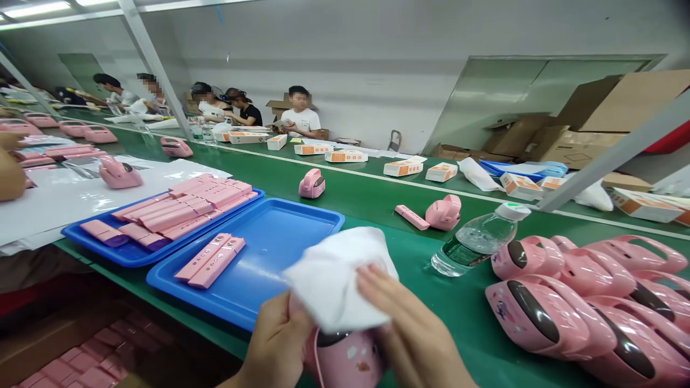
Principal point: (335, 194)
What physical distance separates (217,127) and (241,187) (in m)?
1.324

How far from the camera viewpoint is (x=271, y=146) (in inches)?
43.26

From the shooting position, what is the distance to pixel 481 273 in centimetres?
36.0

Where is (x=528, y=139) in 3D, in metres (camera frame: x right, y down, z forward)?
(2.490, -0.946, 2.177)

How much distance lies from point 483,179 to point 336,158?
77.5 cm

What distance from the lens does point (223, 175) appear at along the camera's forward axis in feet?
2.128

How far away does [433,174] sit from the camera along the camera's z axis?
83.4 centimetres

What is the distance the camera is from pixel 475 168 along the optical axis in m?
0.898

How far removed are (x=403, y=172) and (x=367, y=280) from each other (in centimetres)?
80.3

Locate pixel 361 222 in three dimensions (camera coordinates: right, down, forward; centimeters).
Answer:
(7.5, 11.0, 49.4)

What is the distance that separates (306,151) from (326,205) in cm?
65.5

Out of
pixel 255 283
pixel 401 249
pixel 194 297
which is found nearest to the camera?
pixel 194 297

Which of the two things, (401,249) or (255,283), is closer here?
(255,283)

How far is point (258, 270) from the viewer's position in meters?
0.332

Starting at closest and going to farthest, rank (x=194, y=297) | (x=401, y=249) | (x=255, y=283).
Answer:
(x=194, y=297) → (x=255, y=283) → (x=401, y=249)

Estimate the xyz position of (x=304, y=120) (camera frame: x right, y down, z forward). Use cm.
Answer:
(-33.2, -103.5, 178.4)

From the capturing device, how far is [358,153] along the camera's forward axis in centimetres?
104.5

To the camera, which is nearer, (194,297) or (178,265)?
(194,297)

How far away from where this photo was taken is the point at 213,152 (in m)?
1.140

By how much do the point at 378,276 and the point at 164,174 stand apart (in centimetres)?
83.8

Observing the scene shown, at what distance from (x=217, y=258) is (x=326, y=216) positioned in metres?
0.259

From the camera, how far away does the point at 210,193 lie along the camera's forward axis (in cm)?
45.4
